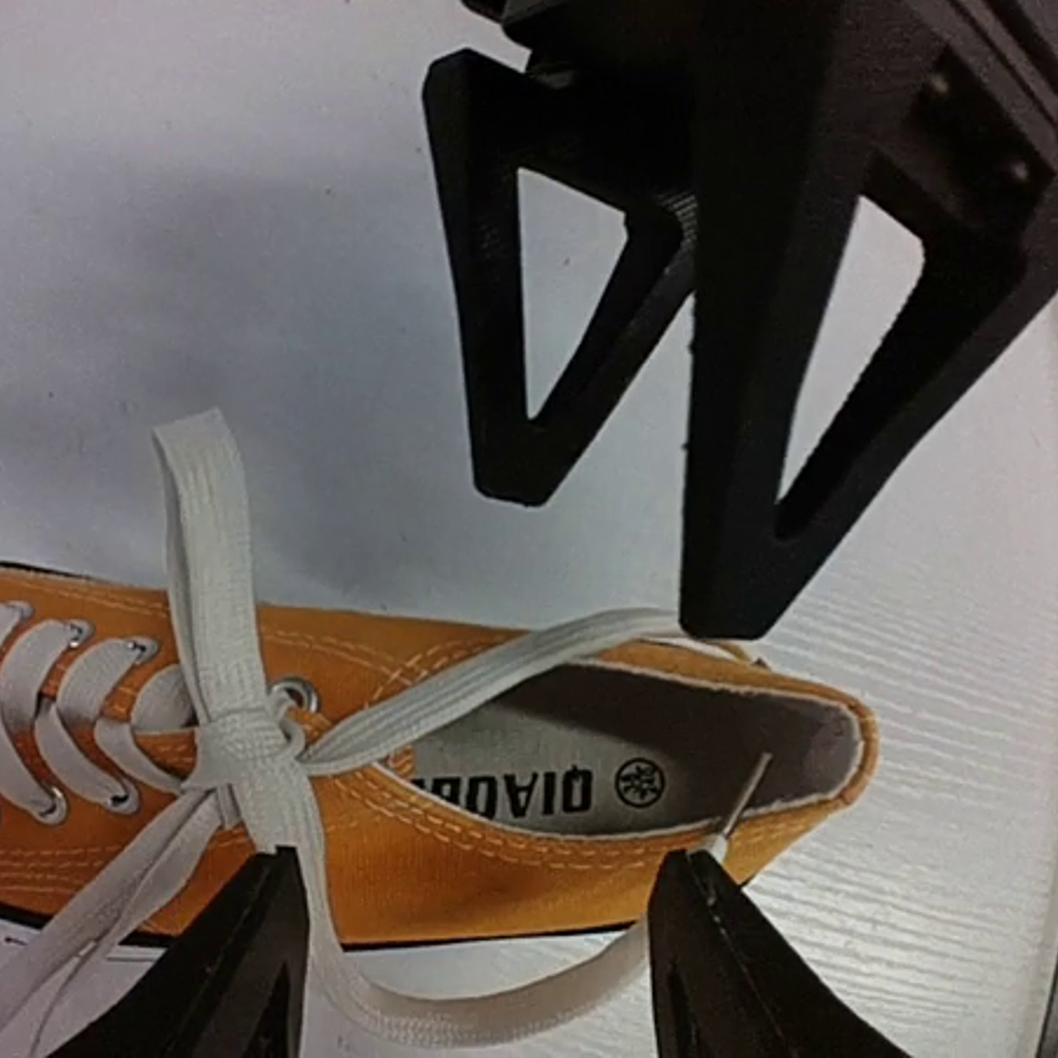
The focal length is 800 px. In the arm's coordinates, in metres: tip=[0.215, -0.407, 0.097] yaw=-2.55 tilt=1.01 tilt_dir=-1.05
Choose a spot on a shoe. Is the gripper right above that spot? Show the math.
Shoe: at (73, 751)
Where the gripper would land: (465, 897)
Error right in the picture: about -0.072 m
Error up in the picture: about 0.020 m
Picture right, in the arm's axes = (cos(yaw), sin(yaw)) = (cos(-2.55), sin(-2.55)) = (-0.830, -0.558)
Picture up, in the arm's axes = (-sin(yaw), cos(yaw)) = (0.558, -0.830)
Move = error right * picture right + error up * picture up = -0.072 * (-0.830, -0.558) + 0.020 * (0.558, -0.830) = (0.071, 0.024) m
Goal = tip + move = (0.215, -0.407) + (0.071, 0.024) = (0.286, -0.383) m
Distance to move = sqrt(0.071^2 + 0.024^2) = 0.075 m
Lined up (within 0.02 m)? 0.075 >= 0.02, so no
